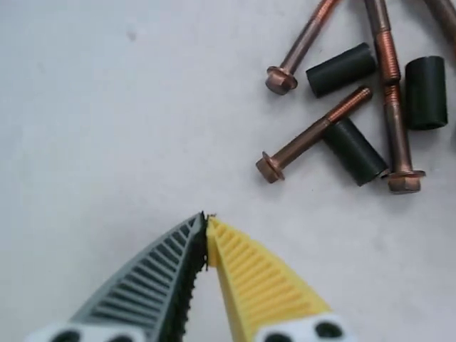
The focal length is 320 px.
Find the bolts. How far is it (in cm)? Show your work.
Position in the image: (313, 134)
Endpoints: (263, 175), (352, 92)
Size in the image = √((352 − 263)² + (175 − 92)²) = 122 px
Real size ≈ 7.1 cm
Distance from the camera = focal length × real size ÷ size in the image = 320 × 7.1 ÷ 122 = 18.6 cm
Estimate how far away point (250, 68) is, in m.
0.220
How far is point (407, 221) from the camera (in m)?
0.172
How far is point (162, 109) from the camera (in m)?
0.244
